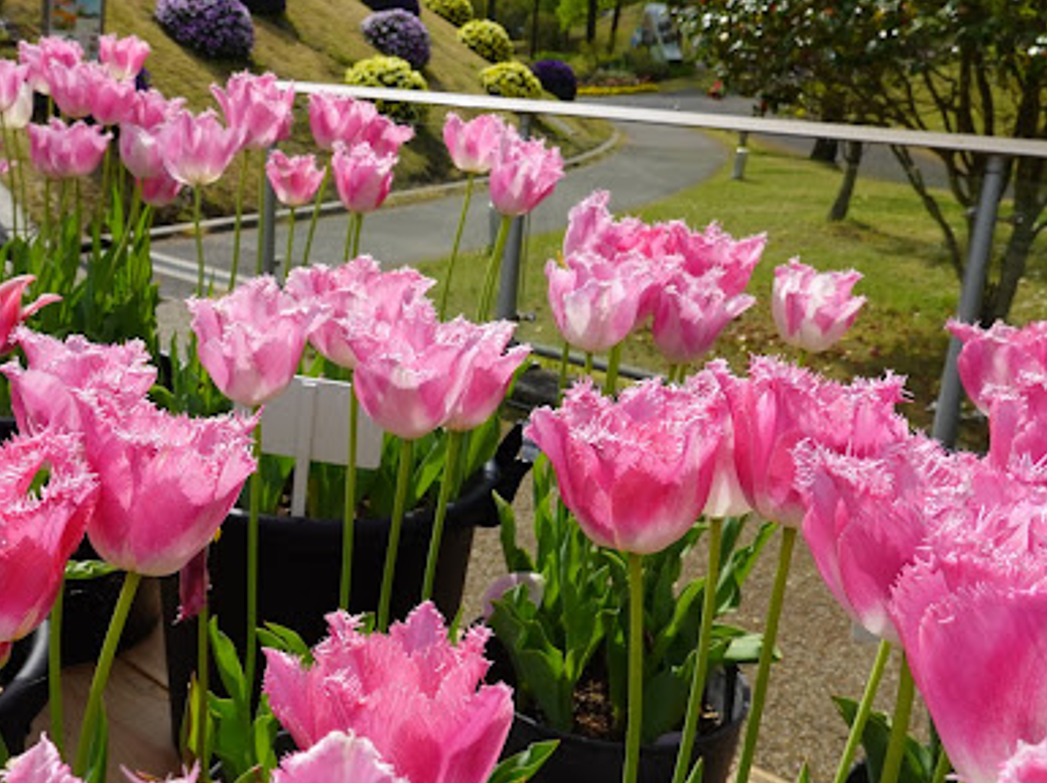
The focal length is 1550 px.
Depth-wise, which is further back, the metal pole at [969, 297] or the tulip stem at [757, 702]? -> The metal pole is the farther one.
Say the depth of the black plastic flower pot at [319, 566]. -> The depth is 123 centimeters.
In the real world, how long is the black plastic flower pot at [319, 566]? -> Estimated 32 centimeters.
